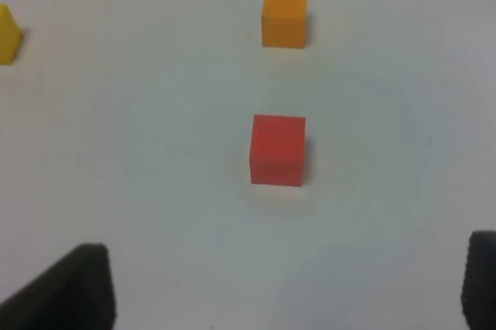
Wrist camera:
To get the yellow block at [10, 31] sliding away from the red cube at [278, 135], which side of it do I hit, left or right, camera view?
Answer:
Right
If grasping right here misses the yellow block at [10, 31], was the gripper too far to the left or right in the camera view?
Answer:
Right
